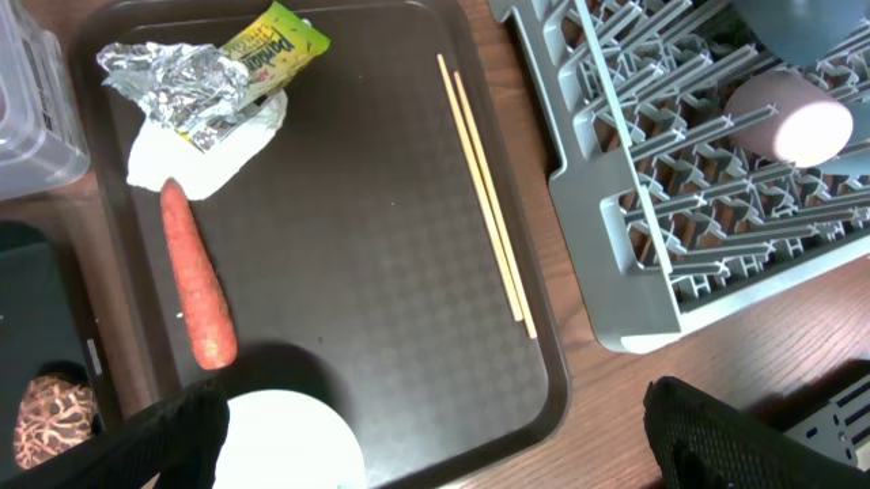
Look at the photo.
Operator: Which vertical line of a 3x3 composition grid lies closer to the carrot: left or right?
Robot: left
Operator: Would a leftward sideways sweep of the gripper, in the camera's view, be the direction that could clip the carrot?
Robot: yes
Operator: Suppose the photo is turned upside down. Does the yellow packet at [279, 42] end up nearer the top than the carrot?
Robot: no
